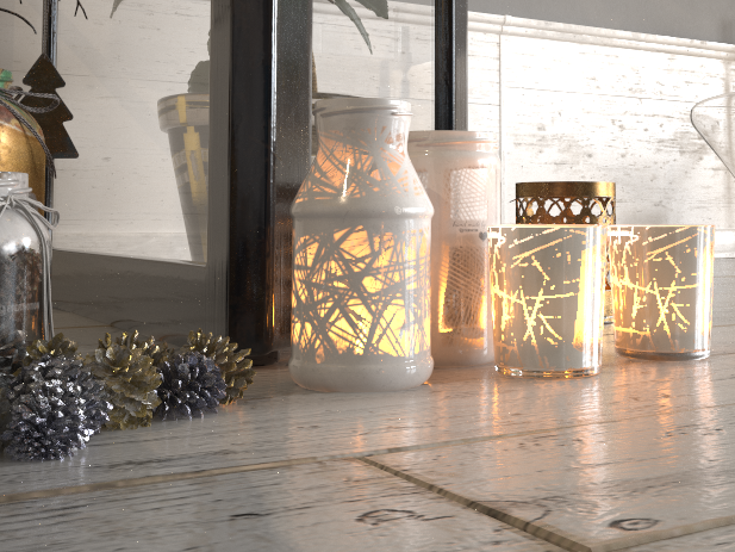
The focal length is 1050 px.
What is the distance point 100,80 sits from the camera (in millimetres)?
1136

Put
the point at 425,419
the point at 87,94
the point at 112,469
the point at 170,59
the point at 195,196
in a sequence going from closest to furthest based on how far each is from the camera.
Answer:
the point at 112,469
the point at 425,419
the point at 195,196
the point at 170,59
the point at 87,94

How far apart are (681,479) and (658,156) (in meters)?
2.46

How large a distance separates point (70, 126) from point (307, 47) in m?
0.56

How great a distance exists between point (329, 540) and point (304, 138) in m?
0.47

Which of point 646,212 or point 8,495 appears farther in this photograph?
point 646,212

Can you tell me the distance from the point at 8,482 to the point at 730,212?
2.73 m

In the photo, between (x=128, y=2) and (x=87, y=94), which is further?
(x=87, y=94)

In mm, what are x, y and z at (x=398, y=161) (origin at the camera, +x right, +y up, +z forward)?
(19, 71, 652)

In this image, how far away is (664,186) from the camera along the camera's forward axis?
2770 millimetres

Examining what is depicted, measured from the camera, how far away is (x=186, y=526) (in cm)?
37

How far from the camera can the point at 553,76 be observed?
2580 millimetres

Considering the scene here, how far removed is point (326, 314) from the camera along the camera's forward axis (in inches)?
25.2

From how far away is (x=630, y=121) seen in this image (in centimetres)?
271

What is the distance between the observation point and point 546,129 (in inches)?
101

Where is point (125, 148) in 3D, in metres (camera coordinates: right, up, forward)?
(-0.24, 0.13, 1.05)

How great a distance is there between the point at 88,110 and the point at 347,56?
1.29 feet

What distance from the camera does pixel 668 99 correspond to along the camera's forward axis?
9.08 ft

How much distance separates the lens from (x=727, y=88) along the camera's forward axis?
287cm

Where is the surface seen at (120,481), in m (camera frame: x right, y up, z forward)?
(-0.09, -0.08, 0.43)

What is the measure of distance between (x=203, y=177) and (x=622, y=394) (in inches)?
15.4

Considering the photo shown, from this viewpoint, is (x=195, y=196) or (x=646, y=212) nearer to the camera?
(x=195, y=196)

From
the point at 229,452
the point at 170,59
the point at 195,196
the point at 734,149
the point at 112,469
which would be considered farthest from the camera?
the point at 734,149
